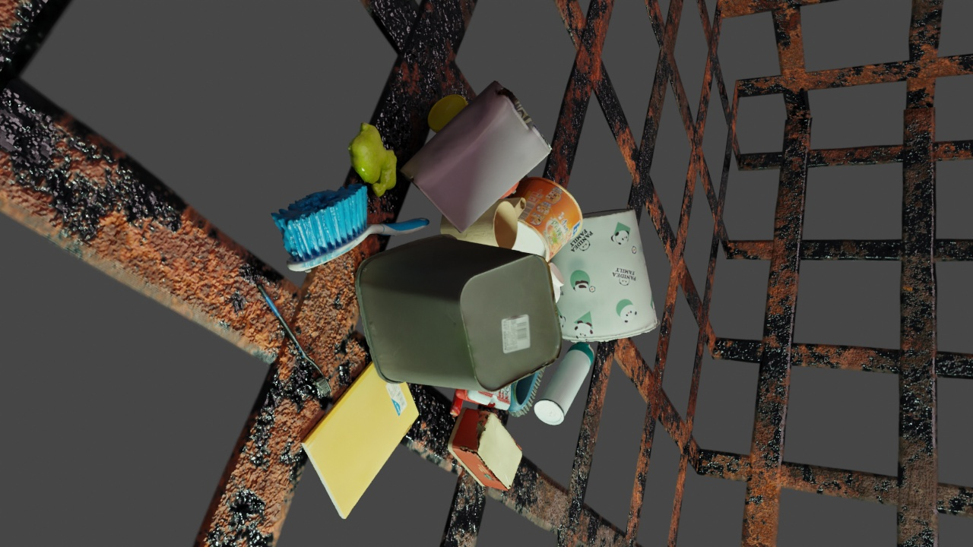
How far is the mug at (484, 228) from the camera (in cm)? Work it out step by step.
Edge pixels: (442, 217), (518, 229)
Physical span across the view ~ 12.9 cm
Span in pixels = sqrt((518 - 442)**2 + (229 - 217)**2) = 77 px
Focal length ~ 700 px
Distance = focal length * physical span / span in pixels = 700 * 12.9 / 77 = 117.3 cm
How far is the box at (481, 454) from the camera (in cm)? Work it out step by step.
Edge pixels: (450, 436), (520, 461)
Physical span across the view ~ 13.2 cm
Span in pixels = sqrt((520 - 450)**2 + (461 - 436)**2) = 74 px
Distance = focal length * physical span / span in pixels = 700 * 13.2 / 74 = 124.9 cm
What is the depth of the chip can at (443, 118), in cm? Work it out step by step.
Edge pixels: (444, 96), (503, 198)
Physical span across the view ~ 19.9 cm
Span in pixels = sqrt((503 - 444)**2 + (198 - 96)**2) = 118 px
Distance = focal length * physical span / span in pixels = 700 * 19.9 / 118 = 118.1 cm
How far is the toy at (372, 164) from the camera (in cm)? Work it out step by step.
Edge pixels: (356, 135), (393, 187)
Physical span across the view ~ 8.9 cm
Span in pixels = sqrt((393 - 356)**2 + (187 - 135)**2) = 64 px
Distance = focal length * physical span / span in pixels = 700 * 8.9 / 64 = 97.3 cm
